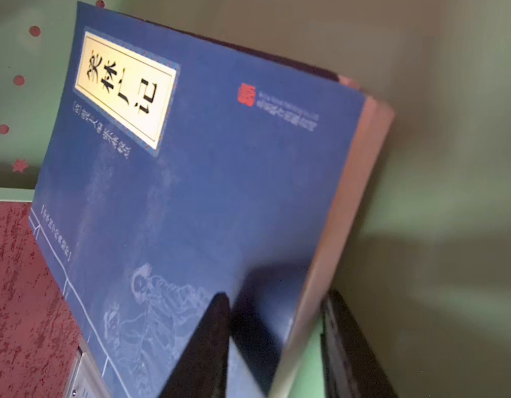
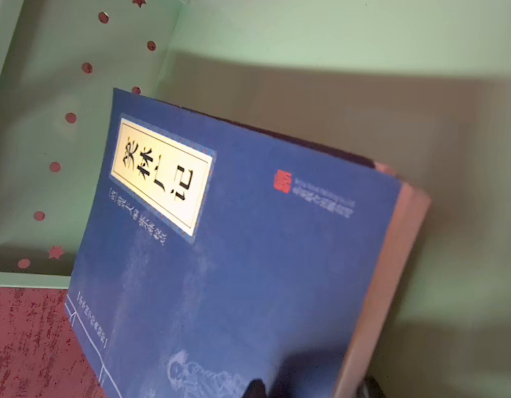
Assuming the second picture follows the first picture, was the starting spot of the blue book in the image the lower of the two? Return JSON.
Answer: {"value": "no"}
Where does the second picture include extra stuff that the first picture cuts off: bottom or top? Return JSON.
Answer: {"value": "top"}
